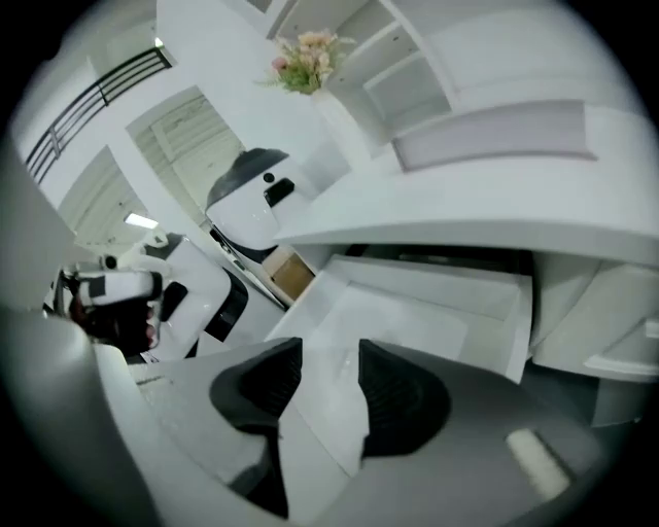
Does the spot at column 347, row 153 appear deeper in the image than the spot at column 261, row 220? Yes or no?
no
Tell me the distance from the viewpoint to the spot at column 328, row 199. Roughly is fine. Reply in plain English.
Around 27 cm.
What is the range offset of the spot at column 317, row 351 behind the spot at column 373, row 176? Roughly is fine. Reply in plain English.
By about 9 cm.
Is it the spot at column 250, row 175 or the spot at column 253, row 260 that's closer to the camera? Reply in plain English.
The nearer one is the spot at column 250, row 175.
